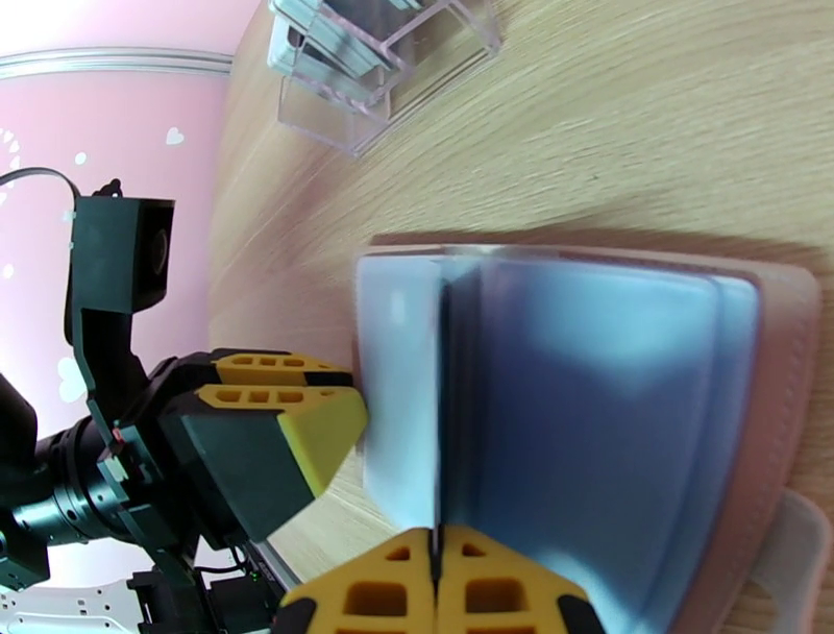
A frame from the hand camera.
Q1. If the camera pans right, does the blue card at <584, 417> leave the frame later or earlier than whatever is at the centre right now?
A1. later

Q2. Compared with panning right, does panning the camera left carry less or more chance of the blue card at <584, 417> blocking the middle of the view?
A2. less

